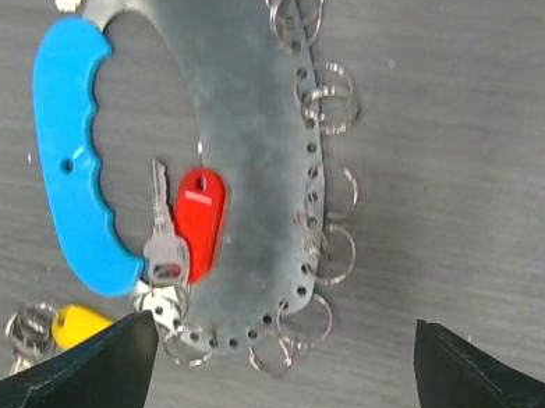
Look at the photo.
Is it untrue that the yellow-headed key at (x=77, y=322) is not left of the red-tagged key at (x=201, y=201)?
yes
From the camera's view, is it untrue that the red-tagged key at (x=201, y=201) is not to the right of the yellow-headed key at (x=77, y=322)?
yes
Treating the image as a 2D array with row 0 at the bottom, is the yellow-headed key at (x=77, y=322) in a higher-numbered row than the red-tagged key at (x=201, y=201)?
no
